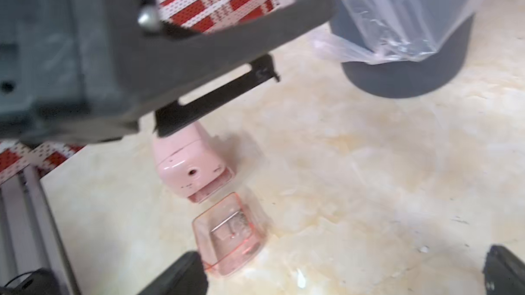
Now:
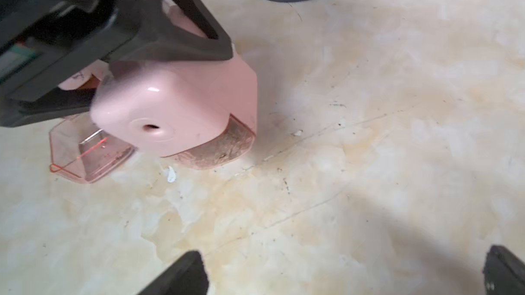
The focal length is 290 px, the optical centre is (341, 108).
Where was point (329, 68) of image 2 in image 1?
[444, 177]
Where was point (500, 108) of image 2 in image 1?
out of view
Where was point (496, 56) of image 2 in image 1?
out of view
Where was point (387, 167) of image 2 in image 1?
out of view
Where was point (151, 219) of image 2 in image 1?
out of view
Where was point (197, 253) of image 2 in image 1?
on the gripper
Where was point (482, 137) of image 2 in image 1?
out of view
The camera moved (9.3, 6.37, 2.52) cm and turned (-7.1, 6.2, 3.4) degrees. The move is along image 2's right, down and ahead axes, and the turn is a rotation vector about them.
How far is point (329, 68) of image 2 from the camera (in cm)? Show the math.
Match in image 1: (444, 177)
Lens distortion: small
With the camera's turn undone = (444, 177) rotated by (7.1, -6.2, -3.4) degrees = (411, 133)
Shift in x = 411 - 329 = 82 px
Pixels from centre = 411 - 341 = 70 px
Depth = (focal length * move right - pixels from centre * move ahead) / shift = (290 * 9.3 - 70 * 2.52) / 82 = (2697 - 176.4) / 82 = 2520.6 / 82 = 30.7 cm
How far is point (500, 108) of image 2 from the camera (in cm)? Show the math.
Match in image 1: out of view, so can't triangulate
Depth ≈ 25.3 cm
